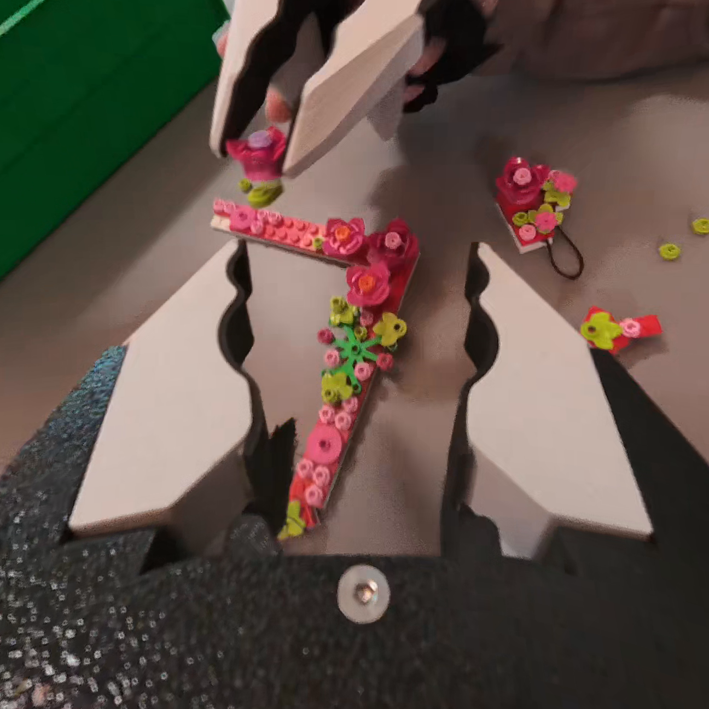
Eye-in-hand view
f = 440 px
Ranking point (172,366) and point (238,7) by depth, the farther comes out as point (238,7).
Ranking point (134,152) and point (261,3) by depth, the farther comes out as point (134,152).
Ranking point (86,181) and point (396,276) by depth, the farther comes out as point (86,181).
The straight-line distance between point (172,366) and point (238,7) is 135 millimeters.
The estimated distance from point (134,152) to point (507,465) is 327 millimeters.
